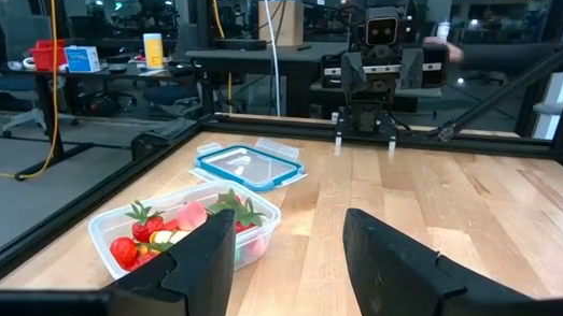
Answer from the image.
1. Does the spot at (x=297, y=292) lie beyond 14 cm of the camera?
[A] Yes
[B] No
A
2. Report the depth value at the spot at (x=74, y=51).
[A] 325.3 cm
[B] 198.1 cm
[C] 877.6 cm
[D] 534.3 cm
B
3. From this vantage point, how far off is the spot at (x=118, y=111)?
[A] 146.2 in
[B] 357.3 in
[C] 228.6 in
A
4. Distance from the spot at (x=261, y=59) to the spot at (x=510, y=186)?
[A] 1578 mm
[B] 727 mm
B
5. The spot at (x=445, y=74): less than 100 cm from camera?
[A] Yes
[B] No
A
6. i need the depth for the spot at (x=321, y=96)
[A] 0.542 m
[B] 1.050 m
B
